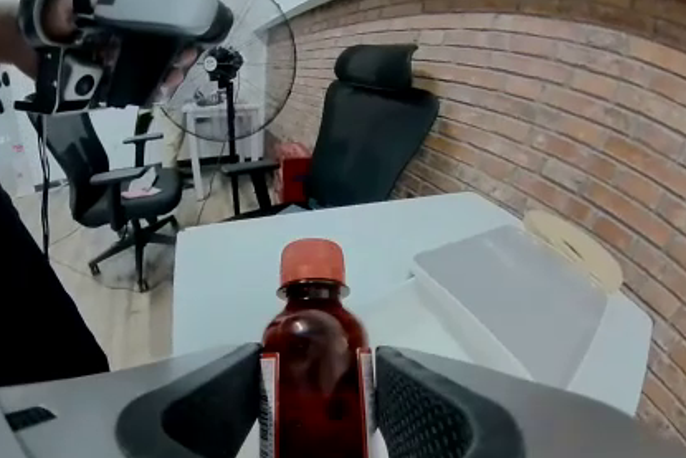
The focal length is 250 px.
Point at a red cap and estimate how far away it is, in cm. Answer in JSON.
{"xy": [311, 262], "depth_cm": 11.6}
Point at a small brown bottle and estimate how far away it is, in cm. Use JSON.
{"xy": [316, 394], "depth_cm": 9.6}
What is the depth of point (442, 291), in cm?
23.8
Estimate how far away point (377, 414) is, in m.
0.098
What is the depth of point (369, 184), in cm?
89.4
